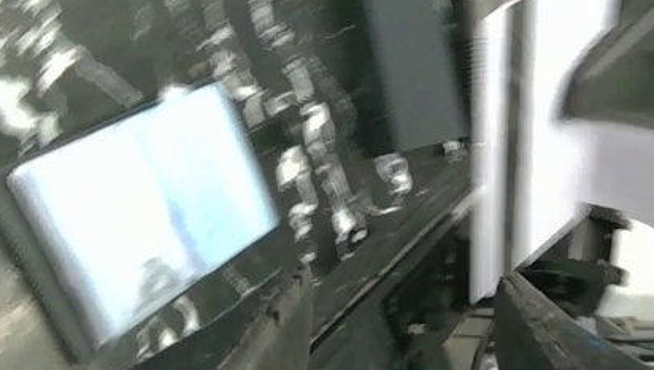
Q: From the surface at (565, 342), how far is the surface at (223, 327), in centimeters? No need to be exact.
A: 5 centimeters
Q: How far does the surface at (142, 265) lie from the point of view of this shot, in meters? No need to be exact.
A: 0.37 meters
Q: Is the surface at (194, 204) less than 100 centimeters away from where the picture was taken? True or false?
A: True
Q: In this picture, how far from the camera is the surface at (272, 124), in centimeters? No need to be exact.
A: 46 centimeters
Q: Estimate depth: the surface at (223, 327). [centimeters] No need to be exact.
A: 11 centimeters
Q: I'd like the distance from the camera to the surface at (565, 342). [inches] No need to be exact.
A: 4 inches
